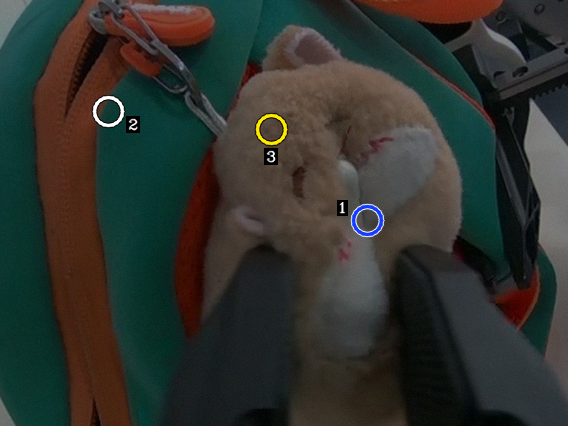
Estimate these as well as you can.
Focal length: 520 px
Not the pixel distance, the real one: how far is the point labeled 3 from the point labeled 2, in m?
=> Close to 0.044 meters.
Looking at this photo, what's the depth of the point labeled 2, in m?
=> I'd say 0.116 meters.
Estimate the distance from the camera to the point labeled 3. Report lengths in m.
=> Looks like 0.092 meters.
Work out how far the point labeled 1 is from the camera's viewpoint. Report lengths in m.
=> I'd say 0.094 meters.
